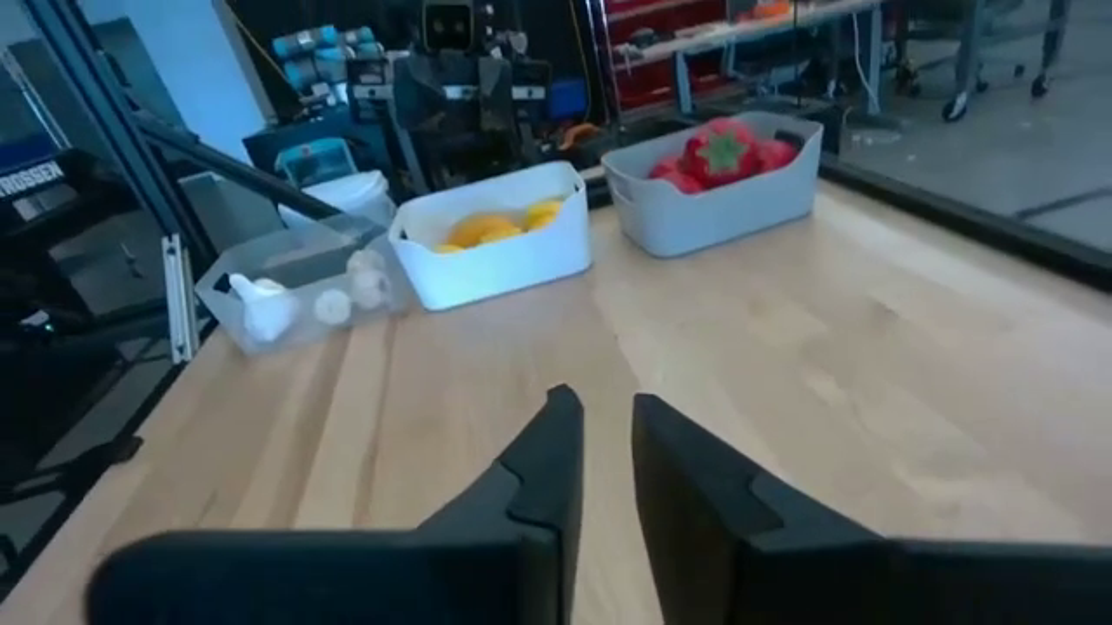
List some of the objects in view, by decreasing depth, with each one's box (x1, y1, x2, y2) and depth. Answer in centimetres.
white plastic bin: [196, 215, 408, 354], 63.6 cm
white garlic bulb: [314, 288, 353, 326], 55.9 cm
white plastic bin: [389, 161, 592, 311], 54.5 cm
red strawberry: [758, 139, 799, 172], 54.1 cm
white garlic bulb: [229, 274, 299, 342], 53.9 cm
red strawberry: [705, 118, 759, 144], 52.8 cm
red strawberry: [660, 170, 705, 194], 52.5 cm
red strawberry: [683, 127, 761, 189], 52.5 cm
gray plastic bin: [601, 111, 824, 257], 52.4 cm

